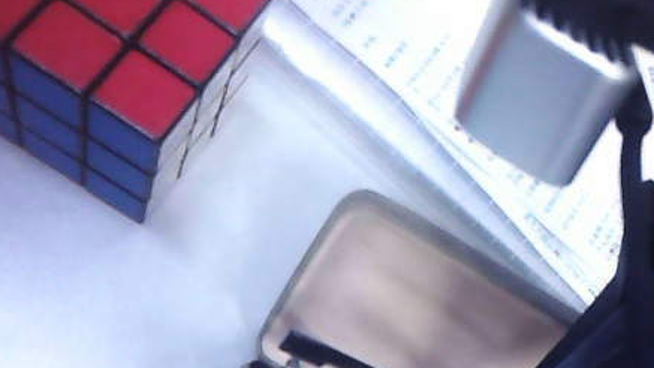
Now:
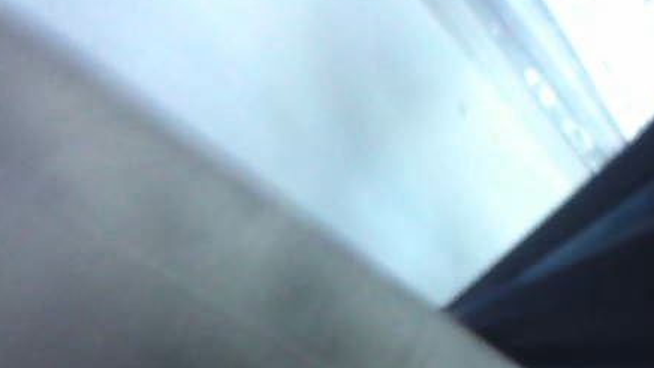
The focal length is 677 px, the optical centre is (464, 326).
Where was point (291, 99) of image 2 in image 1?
[419, 335]
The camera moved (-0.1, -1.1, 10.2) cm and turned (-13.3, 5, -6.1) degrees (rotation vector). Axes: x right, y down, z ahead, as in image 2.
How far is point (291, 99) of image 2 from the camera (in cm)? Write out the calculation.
Match in image 1: (419, 335)
Lens distortion: small
Without the rotation = (419, 335) rotated by (13.3, -5, 6.1) degrees = (365, 167)
Parallax in x = 365 - 291 = 74 px
Pixels from centre = 365 - 464 = -99 px
Depth = (focal length * move right - pixels from centre * move ahead) / parallax = (677 * (-0.1) - (-99) * 10.2) / 74 = (-67.7 - (-1009.8)) / 74 = 942.1 / 74 = 12.7 cm
